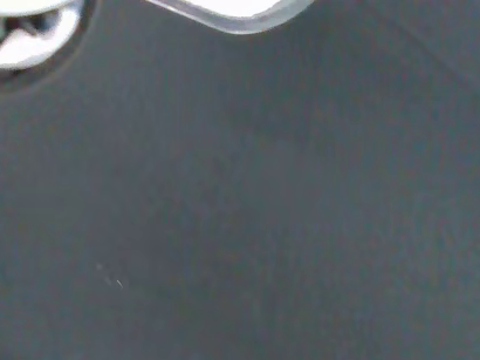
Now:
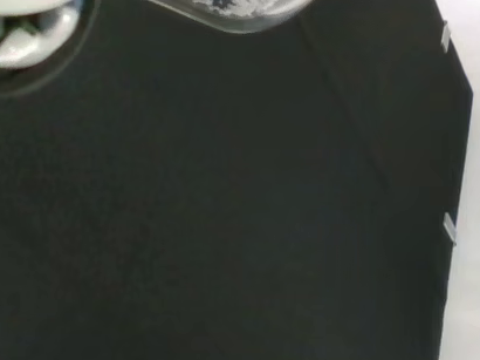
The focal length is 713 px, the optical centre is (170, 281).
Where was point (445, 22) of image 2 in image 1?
out of view
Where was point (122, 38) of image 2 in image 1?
[211, 87]
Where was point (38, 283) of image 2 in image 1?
[182, 333]
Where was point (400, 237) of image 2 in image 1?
out of view
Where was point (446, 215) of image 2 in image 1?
out of view
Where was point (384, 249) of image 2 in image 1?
out of view
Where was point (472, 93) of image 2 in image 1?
out of view
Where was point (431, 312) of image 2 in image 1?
out of view
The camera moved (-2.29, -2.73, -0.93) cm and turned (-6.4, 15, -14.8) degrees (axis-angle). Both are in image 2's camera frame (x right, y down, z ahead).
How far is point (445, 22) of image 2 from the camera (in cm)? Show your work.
In image 1: out of view, so can't triangulate
Estimated depth ~ 96.0 cm
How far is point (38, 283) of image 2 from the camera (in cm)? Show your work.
In image 1: (182, 333)
Lens distortion: small
Without the rotation = (182, 333) rotated by (6.4, -15, 14.8) degrees = (-10, 231)
Parallax in y = 231 - 283 = -52 px
Pixels from centre = 231 - 281 = -50 px
Depth = (focal length * move down - pixels from centre * move ahead) / parallax = (713 * (-2.73) - (-50) * (-0.93)) / (-52) = (-1946.49 - 46.5) / (-52) = -1992.99 / (-52) = 38.3 cm
